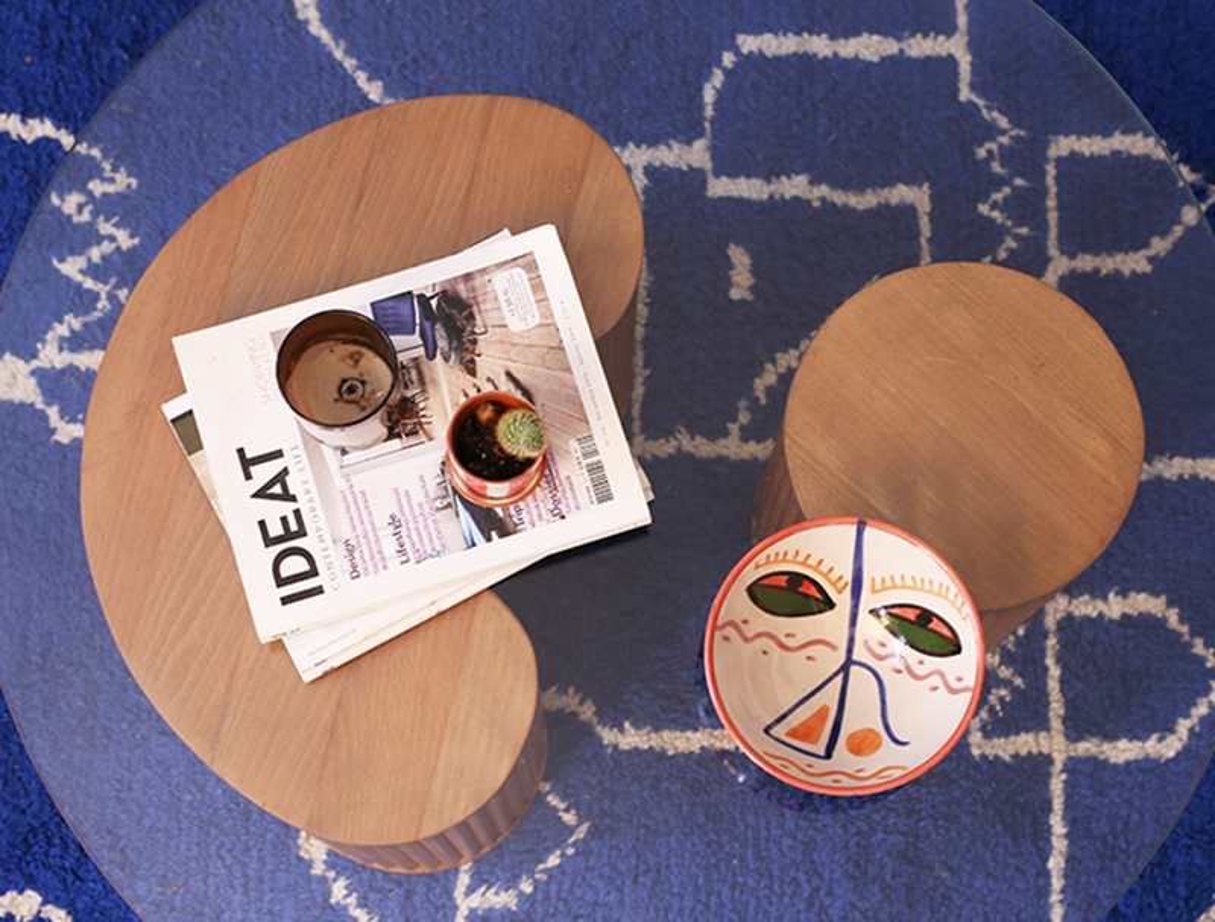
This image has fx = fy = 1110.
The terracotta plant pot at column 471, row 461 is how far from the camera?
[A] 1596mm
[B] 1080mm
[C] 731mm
C
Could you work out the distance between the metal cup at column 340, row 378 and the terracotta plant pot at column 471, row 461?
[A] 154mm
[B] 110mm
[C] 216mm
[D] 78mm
B
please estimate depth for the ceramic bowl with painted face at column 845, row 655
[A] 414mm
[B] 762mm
B
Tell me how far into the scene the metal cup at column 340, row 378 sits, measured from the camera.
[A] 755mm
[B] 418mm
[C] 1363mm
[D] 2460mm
A
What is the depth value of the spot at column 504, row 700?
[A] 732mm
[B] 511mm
A
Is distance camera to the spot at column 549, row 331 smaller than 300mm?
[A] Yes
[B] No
B
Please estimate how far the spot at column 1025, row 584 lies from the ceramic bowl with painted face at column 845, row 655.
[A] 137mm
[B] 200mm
A
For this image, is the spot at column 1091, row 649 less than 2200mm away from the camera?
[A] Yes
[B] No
A
